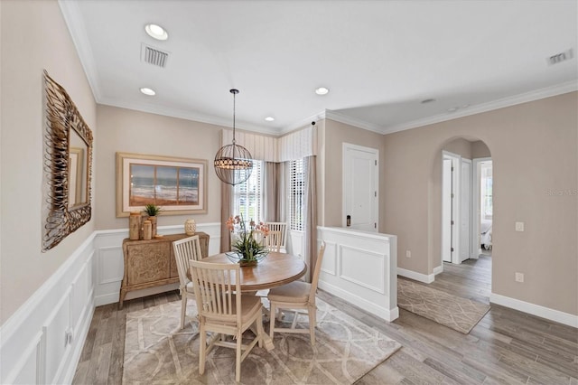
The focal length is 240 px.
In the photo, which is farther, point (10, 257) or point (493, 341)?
point (493, 341)

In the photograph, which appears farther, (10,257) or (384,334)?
(384,334)

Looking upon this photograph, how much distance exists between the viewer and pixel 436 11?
174 cm

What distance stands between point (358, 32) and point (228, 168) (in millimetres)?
1920

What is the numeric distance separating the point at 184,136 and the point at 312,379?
12.0 feet

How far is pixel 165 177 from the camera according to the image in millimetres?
3717

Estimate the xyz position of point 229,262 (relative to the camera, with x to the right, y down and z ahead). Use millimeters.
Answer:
(-653, 773, 2631)

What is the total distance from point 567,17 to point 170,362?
14.0ft

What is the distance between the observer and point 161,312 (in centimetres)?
306

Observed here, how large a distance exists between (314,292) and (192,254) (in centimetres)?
160

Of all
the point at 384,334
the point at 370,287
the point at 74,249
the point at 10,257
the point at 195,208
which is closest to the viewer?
the point at 10,257

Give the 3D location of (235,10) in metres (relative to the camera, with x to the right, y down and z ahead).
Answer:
(-0.39, -1.32, 1.73)

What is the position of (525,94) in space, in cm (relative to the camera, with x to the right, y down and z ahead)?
(309, -128, 311)

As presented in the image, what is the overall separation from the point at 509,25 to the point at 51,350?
406 centimetres

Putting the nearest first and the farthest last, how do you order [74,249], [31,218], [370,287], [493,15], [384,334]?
1. [31,218]
2. [493,15]
3. [74,249]
4. [384,334]
5. [370,287]

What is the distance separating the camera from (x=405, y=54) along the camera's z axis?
7.50ft

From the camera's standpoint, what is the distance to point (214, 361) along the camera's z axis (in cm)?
216

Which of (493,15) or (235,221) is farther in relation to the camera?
(235,221)

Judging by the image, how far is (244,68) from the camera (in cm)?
253

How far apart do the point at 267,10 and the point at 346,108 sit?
2246 millimetres

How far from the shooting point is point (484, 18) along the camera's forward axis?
71.6 inches

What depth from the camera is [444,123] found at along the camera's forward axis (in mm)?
3971

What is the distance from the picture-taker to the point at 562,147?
2889mm
